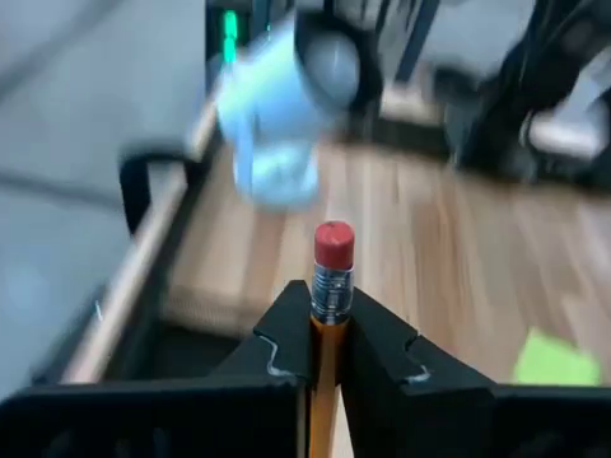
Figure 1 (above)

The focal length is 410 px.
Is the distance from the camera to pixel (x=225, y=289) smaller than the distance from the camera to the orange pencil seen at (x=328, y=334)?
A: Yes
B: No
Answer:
B
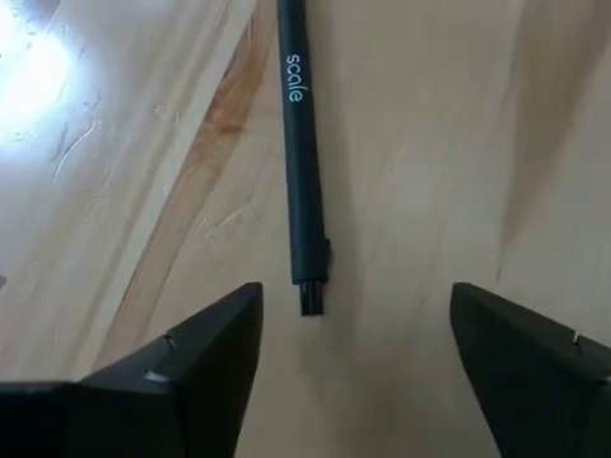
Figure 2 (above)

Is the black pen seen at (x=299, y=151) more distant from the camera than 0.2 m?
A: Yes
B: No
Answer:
B
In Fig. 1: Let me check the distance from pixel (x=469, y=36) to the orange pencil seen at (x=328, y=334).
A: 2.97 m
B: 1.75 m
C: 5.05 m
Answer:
A
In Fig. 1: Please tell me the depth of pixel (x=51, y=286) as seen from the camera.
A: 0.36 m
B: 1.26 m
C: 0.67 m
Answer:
B
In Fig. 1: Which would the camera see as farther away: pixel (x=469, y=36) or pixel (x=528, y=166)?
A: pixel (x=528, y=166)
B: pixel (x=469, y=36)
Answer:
B
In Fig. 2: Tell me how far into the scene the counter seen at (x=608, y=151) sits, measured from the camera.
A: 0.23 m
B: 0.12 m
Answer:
B
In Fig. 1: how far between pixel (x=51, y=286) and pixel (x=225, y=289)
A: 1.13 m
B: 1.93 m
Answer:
A
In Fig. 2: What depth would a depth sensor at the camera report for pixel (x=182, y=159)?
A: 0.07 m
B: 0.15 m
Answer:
B
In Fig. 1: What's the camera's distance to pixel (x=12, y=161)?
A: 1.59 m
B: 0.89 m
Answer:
A
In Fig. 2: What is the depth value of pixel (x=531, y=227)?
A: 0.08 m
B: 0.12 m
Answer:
B
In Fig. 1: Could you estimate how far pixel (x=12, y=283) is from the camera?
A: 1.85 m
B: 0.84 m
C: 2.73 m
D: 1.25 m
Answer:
D
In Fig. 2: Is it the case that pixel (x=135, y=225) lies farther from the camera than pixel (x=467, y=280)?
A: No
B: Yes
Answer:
B
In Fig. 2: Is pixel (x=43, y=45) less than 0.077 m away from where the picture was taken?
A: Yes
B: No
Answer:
B
